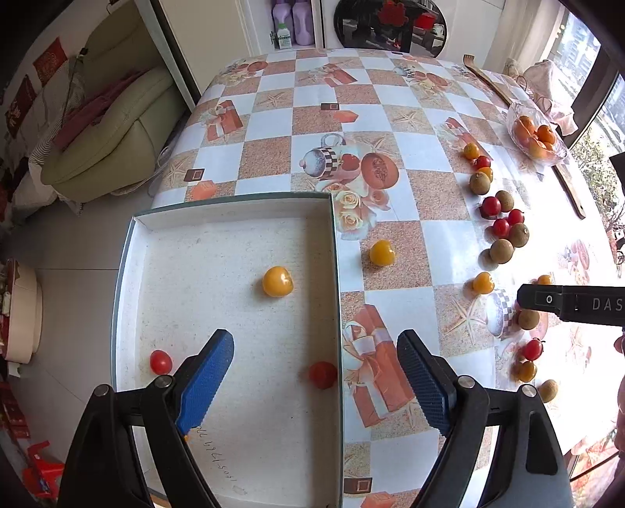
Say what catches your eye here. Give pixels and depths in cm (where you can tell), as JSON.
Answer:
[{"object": "white shallow box", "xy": [234, 207], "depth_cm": 20.9}, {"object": "checked patterned cloth", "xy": [352, 102], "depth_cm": 28.6}, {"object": "green sofa", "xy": [113, 117]}, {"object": "yellow tomato", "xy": [277, 280], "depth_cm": 18.3}]

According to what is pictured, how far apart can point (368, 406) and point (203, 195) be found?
27.2 centimetres

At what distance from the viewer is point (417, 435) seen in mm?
157

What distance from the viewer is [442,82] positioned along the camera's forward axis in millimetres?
306

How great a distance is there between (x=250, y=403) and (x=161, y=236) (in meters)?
0.20

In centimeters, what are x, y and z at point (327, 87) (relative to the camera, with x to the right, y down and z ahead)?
(2.0, -28.2, 30.3)

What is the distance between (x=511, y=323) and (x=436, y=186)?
16.8 cm

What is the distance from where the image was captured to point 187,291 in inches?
8.06

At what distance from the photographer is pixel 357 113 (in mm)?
276

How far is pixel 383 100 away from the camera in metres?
0.28

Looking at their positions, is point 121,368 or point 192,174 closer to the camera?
point 121,368

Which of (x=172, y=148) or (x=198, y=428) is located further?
(x=172, y=148)

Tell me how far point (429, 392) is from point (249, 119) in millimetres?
361

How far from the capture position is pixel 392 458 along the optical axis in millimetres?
152

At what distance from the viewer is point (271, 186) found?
0.801ft

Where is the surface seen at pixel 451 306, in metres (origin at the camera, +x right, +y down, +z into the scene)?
(0.123, 0.036, 0.191)

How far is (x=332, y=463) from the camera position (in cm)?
15.2

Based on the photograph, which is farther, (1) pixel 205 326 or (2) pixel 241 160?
(2) pixel 241 160
